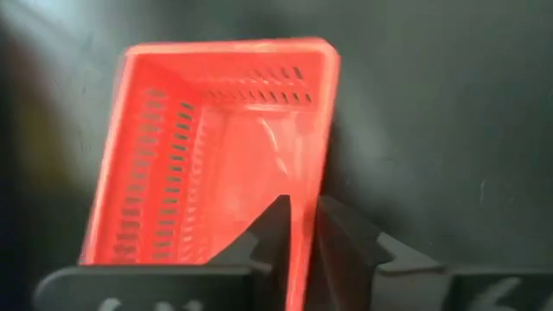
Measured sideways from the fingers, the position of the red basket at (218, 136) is 52 millimeters left.
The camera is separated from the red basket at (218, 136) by 191 millimeters.
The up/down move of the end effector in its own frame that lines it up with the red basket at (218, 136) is 4 millimeters up.
